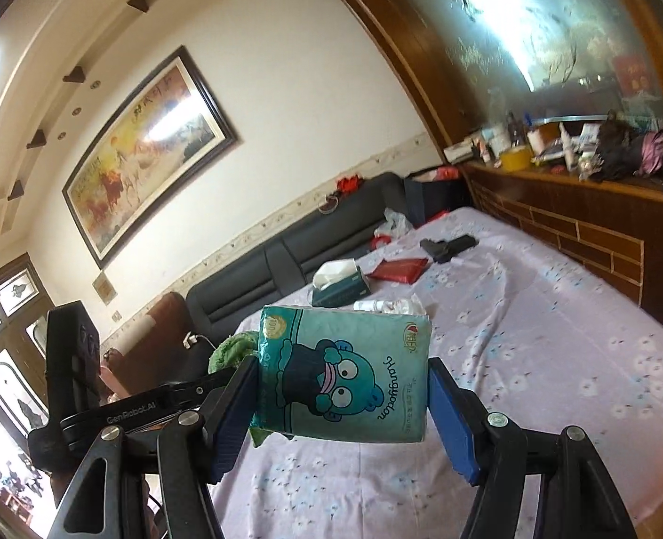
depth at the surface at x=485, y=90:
84.4 centimetres
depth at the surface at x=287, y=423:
10.2 centimetres
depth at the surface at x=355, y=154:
179.9 centimetres
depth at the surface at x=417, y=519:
19.7 centimetres
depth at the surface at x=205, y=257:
211.8 centimetres
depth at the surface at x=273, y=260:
182.2 centimetres
